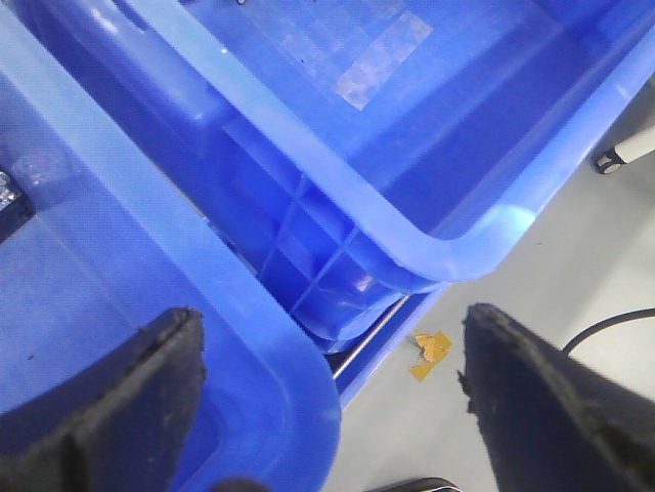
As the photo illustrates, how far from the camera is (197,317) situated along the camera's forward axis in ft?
0.37

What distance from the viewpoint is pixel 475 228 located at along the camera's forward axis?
19.1 centimetres

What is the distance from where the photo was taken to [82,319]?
29.7 cm

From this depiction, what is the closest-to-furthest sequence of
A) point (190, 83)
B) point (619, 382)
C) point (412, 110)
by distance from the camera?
1. point (190, 83)
2. point (412, 110)
3. point (619, 382)

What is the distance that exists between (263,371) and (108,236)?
102 millimetres

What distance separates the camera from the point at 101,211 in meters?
0.20

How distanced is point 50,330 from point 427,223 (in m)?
0.27

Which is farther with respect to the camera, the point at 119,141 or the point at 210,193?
the point at 210,193

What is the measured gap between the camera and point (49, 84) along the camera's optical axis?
18.0 centimetres

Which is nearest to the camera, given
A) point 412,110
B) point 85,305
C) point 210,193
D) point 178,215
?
point 178,215

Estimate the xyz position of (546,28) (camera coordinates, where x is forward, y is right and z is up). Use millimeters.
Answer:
(546, 234, 211)

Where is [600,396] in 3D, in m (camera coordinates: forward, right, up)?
(0.074, 0.040, -0.025)

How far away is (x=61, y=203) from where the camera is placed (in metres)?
0.26

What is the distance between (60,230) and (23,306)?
0.159 feet

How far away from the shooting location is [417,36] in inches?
19.36

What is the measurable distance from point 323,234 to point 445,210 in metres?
0.22

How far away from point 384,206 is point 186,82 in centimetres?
9.5

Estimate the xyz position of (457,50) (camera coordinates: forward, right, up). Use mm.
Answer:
(497, 127, 171)

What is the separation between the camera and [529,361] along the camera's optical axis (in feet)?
0.28

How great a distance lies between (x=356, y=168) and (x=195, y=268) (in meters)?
0.26

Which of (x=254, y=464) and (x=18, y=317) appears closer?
(x=254, y=464)

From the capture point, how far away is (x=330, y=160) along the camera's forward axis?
0.19 metres

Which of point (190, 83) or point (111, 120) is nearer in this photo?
point (111, 120)
